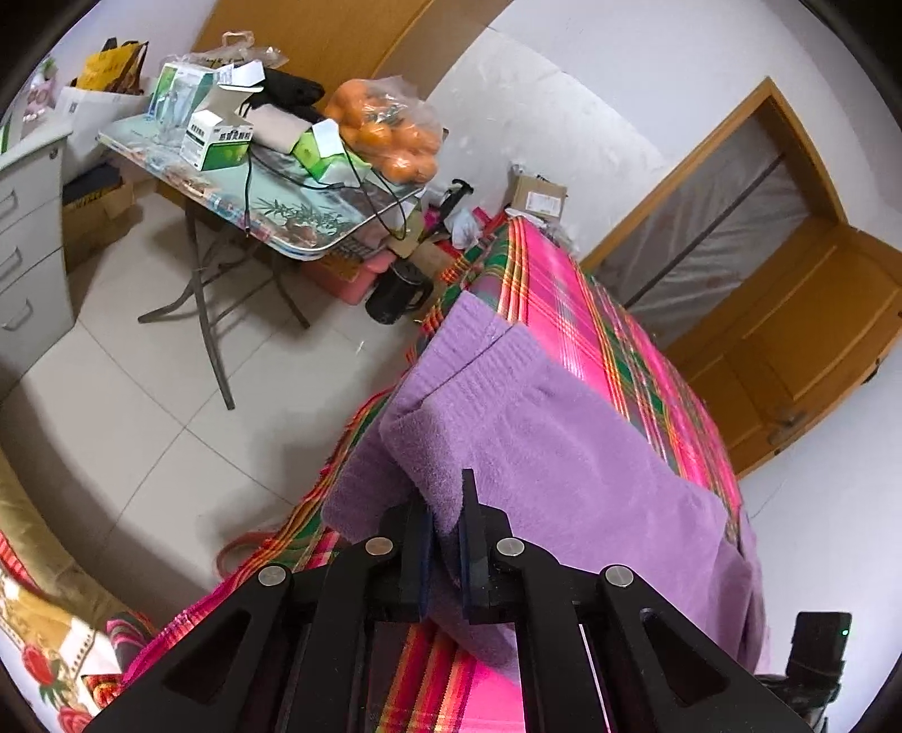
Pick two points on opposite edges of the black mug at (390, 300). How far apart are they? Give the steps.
Actual size ~ 25.6 cm
Endpoints: (372, 319), (421, 270)
Size in pixels = sqrt((421 - 372)**2 + (319 - 270)**2) = 69 px
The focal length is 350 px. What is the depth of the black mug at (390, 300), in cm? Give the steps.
Distance from the camera = focal length * actual size / size in pixels = 350 * 25.6 / 69 = 129.9 cm
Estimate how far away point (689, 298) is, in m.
1.568
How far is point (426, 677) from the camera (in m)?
0.088
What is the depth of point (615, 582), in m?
0.062
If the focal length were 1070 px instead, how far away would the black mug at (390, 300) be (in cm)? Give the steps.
Distance from the camera = focal length * actual size / size in pixels = 1070 * 25.6 / 69 = 397.0 cm
